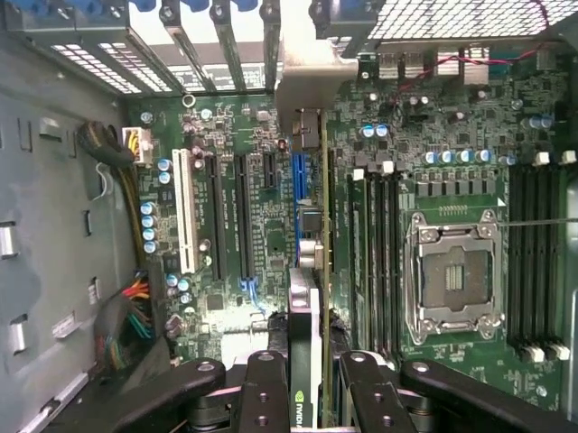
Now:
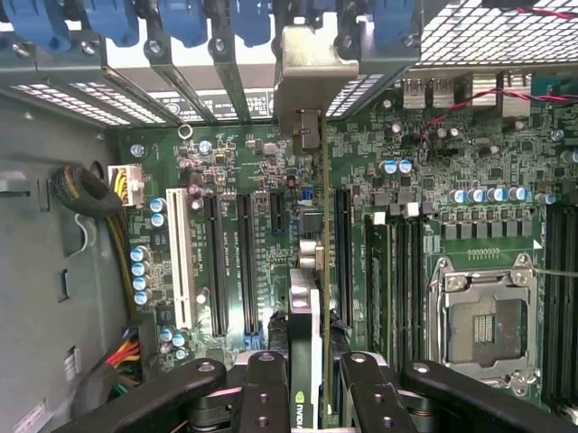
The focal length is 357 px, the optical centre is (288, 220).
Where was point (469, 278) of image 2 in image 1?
[440, 231]
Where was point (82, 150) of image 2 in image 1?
[101, 113]
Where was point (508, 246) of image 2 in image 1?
[474, 203]
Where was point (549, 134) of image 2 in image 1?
[510, 104]
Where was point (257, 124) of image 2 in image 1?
[252, 94]
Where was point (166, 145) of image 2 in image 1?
[172, 113]
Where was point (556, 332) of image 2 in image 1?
[518, 280]
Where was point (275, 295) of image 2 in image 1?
[269, 246]
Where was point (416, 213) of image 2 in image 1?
[391, 170]
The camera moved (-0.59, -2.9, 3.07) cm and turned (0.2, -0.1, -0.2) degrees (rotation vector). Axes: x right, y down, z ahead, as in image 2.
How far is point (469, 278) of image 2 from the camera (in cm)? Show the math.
In image 1: (440, 231)
Lens distortion: small
Without the rotation = (440, 231) rotated by (-0.2, 0.1, 0.2) degrees = (441, 233)
Disparity in y = 233 − 278 = -45 px
Pixels from centre = 233 − 220 = 13 px
Depth = (focal length × move down − pixels from centre × move ahead) ÷ disparity = (357 × (-2.9) − 13 × 3.07) ÷ (-45) = (-1035.3 − 39.91) ÷ (-45) = -1075.21 ÷ (-45) = 23.9 cm
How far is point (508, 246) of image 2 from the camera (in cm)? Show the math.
In image 1: (474, 203)
Lens distortion: small
Without the rotation = (474, 203) rotated by (-0.2, 0.1, 0.2) degrees = (475, 205)
Disparity in y = 205 − 246 = -41 px
Pixels from centre = 205 − 220 = -15 px
Depth = (focal length × move down − pixels from centre × move ahead) ÷ disparity = (357 × (-2.9) − (-15) × 3.07) ÷ (-41) = (-1035.3 − (-46.05)) ÷ (-41) = -989.25 ÷ (-41) = 24.1 cm
